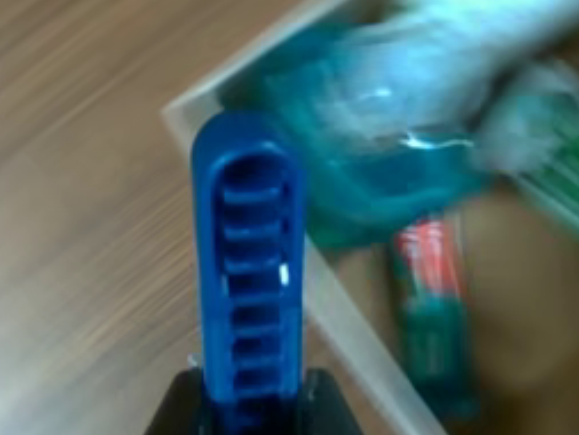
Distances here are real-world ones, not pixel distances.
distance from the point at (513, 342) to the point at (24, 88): 10.3 inches
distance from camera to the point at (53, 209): 13.7 inches
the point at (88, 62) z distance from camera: 14.0 inches
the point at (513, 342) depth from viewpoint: 14.1 inches
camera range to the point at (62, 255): 13.6 inches
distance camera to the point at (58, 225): 13.7 inches
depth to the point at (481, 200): 14.3 inches
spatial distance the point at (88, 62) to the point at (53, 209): 2.9 inches
